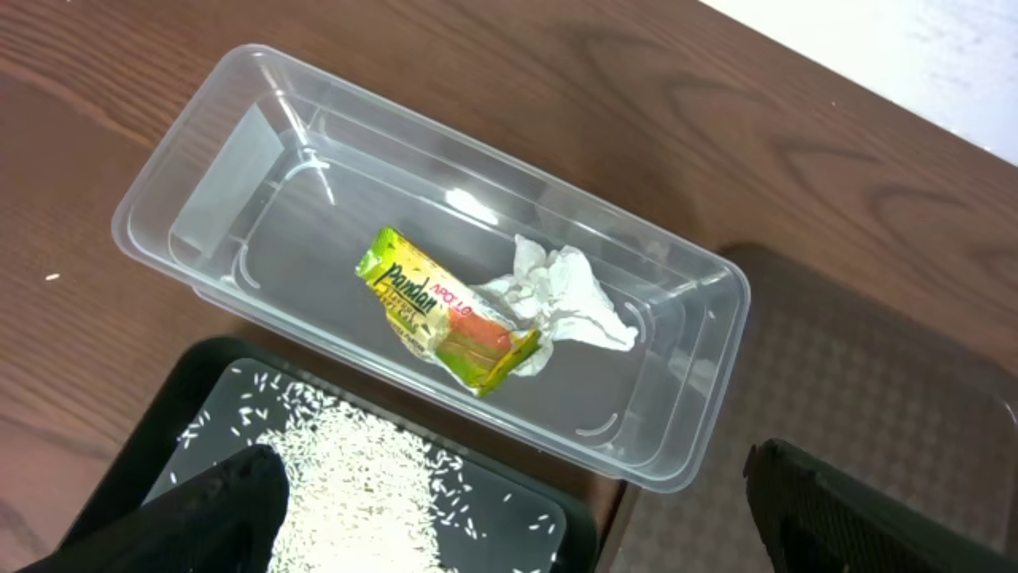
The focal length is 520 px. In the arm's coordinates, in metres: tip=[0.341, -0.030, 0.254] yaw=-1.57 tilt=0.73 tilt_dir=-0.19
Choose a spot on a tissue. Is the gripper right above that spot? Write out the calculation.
Tissue: pixel (557, 301)
Where the gripper would land: (445, 435)
Gap right in the picture ≈ 0.068 m
Gap up in the picture ≈ 0.086 m
Picture right, in the arm's axes = (cos(yaw), sin(yaw)) = (cos(-1.57), sin(-1.57)) = (0.001, -1.000)
Picture up, in the arm's axes = (-sin(yaw), cos(yaw)) = (1.000, 0.001)
Move = gap right × picture right + gap up × picture up = 0.068 × (0.001, -1.000) + 0.086 × (1.000, 0.001) = (0.086, -0.068) m
Goal = tip + move = (0.341, -0.030) + (0.086, -0.068) = (0.427, -0.098) m
Distance to move = √(0.086² + (-0.068)²) = 0.110 m
Lined up (within 0.02 m)? 0.110 ≥ 0.02, so no
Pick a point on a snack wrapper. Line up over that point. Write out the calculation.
Snack wrapper: pixel (454, 331)
Where the gripper would land: (445, 435)
Gap right in the picture ≈ 0.002 m
Gap up in the picture ≈ 0.065 m
Picture right, in the arm's axes = (cos(yaw), sin(yaw)) = (cos(-1.57), sin(-1.57)) = (0.001, -1.000)
Picture up, in the arm's axes = (-sin(yaw), cos(yaw)) = (1.000, 0.001)
Move = gap right × picture right + gap up × picture up = 0.002 × (0.001, -1.000) + 0.065 × (1.000, 0.001) = (0.065, -0.002) m
Goal = tip + move = (0.341, -0.030) + (0.065, -0.002) = (0.406, -0.032) m
Distance to move = √(0.065² + (-0.002)²) = 0.065 m
Lined up before the move (within 0.02 m)? 0.065 ≥ 0.02, so no
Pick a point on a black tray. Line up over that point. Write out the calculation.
Black tray: pixel (153, 456)
Where the gripper would land: (445, 435)
Gap right in the picture ≈ -0.174 m
Gap up in the picture ≈ -0.013 m
Picture right, in the arm's axes = (cos(yaw), sin(yaw)) = (cos(-1.57), sin(-1.57)) = (0.001, -1.000)
Picture up, in the arm's axes = (-sin(yaw), cos(yaw)) = (1.000, 0.001)
Move = gap right × picture right + gap up × picture up = -0.174 × (0.001, -1.000) + (-0.013) × (1.000, 0.001) = (-0.013, 0.174) m
Goal = tip + move = (0.341, -0.030) + (-0.013, 0.174) = (0.328, 0.144) m
Distance to move = √((-0.013)² + 0.174²) = 0.174 m
Lined up before the move (within 0.02 m)? 0.174 ≥ 0.02, so no
